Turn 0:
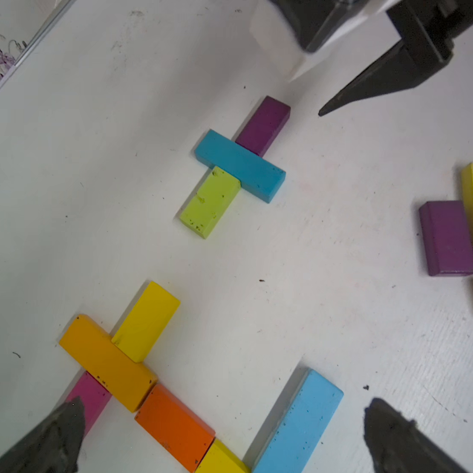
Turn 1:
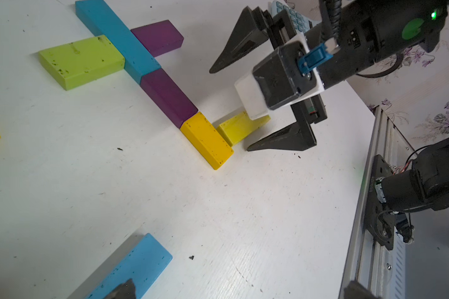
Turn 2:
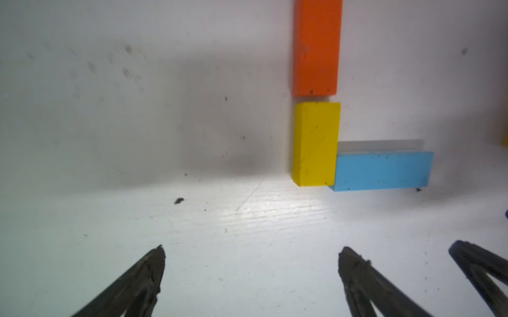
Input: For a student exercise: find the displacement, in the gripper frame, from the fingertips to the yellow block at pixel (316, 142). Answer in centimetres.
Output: Right by 4.9 centimeters, up by 3.6 centimeters, forward by 6.2 centimeters
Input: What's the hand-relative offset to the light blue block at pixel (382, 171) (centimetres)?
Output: Right by 10.7 centimeters, up by 1.2 centimeters, forward by 6.2 centimeters
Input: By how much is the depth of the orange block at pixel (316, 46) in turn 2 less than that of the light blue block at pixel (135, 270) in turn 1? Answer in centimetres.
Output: 3.9 centimeters
